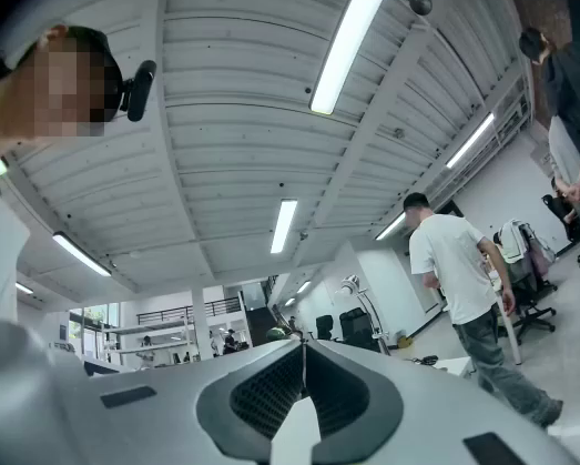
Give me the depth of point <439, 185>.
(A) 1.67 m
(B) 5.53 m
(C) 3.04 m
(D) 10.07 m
(C)
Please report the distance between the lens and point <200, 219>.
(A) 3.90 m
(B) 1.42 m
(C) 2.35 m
(C)
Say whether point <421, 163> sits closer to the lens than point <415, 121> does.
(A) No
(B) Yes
(A)
